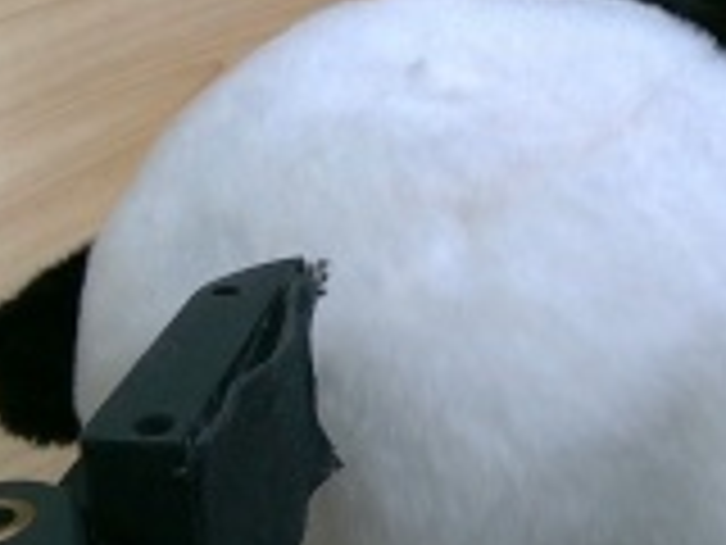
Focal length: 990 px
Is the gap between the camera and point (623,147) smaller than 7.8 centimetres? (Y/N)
N

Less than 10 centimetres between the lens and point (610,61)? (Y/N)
N

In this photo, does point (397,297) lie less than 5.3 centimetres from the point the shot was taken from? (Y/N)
N

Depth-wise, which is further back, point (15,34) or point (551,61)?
Probably point (15,34).

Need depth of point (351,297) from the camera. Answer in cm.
Depth: 12.9 centimetres.

